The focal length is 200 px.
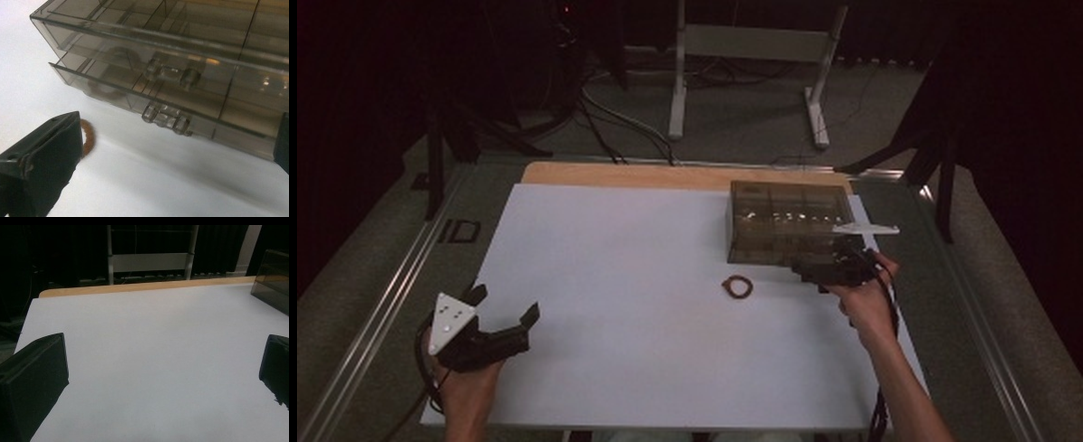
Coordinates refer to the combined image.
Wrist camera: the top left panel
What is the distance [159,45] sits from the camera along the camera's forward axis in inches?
4.53

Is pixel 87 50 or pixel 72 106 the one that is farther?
pixel 72 106

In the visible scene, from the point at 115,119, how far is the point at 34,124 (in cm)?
9.5

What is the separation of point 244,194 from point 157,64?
0.126 meters

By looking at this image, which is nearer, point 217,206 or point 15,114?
point 217,206

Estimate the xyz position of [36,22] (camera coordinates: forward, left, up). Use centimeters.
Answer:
(15.3, 8.1, 6.5)

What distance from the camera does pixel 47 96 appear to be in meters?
0.250

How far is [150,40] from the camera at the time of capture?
11.7 cm

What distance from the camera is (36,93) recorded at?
25.5cm

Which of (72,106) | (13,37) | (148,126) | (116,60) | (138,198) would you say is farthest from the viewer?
(13,37)

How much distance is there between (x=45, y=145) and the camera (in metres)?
0.066

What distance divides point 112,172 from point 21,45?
0.255m

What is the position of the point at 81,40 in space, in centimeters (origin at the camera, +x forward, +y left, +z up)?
(14.9, 4.7, 5.1)

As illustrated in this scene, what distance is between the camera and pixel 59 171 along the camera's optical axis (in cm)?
7.3

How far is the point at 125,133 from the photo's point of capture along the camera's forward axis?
0.668 feet

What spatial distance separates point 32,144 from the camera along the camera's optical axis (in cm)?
6.4

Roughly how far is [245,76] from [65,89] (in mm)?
212
